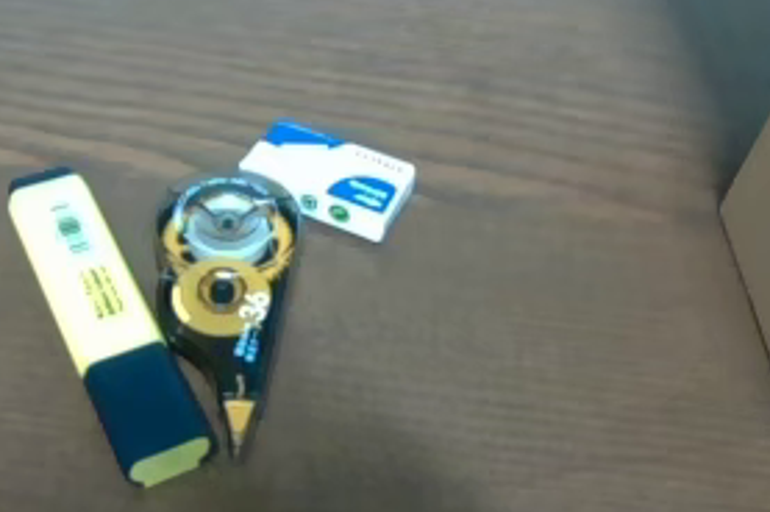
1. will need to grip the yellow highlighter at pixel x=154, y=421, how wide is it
It's about 2.4 cm across.
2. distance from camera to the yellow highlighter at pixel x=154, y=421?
It's 23.5 cm away.
